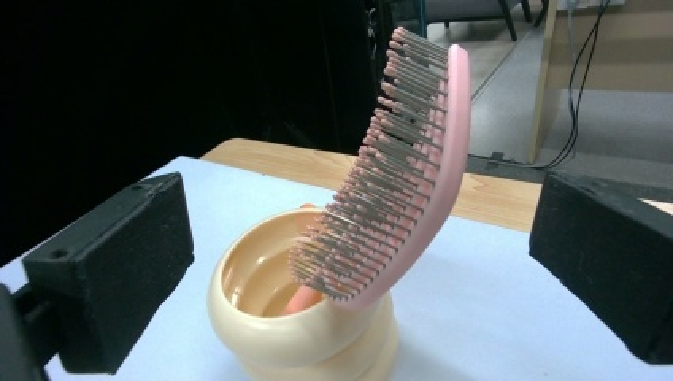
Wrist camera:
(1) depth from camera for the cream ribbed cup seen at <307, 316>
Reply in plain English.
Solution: The depth is 16.4 centimetres.
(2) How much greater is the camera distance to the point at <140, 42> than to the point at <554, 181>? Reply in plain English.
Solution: Depth difference is 96.8 centimetres.
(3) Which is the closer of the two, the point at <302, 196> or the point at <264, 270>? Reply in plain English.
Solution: It's the point at <264, 270>.
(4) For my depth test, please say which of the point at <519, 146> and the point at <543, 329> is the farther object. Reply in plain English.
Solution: The point at <519, 146> sits farther back.
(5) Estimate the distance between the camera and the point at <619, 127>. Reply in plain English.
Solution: Looks like 155.2 centimetres.
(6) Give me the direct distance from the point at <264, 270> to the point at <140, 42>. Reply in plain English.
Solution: Roughly 111.6 centimetres.
